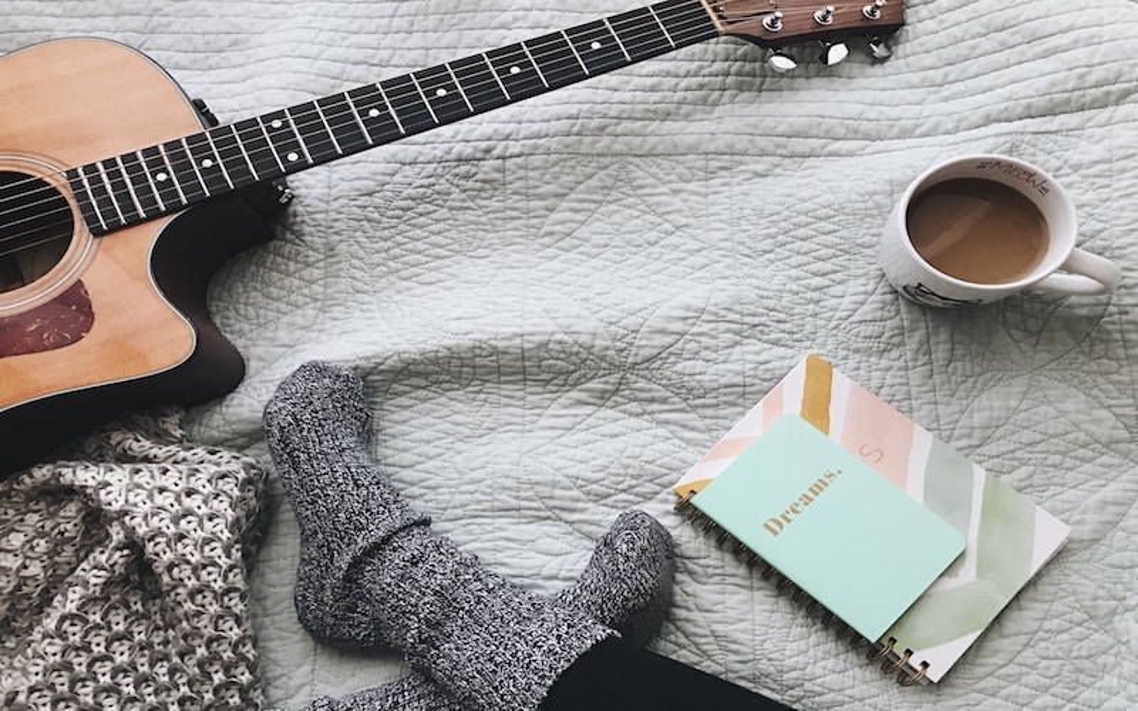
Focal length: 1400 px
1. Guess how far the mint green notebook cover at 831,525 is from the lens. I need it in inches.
36.5 inches
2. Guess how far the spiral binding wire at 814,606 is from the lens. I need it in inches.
36.2 inches
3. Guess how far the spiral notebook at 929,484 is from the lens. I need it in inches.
36.8 inches
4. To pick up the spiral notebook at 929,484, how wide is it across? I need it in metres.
0.136 metres
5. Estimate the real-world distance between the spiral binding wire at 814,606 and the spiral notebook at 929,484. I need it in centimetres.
11.3 centimetres
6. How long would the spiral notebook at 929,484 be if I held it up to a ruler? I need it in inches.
8.3 inches
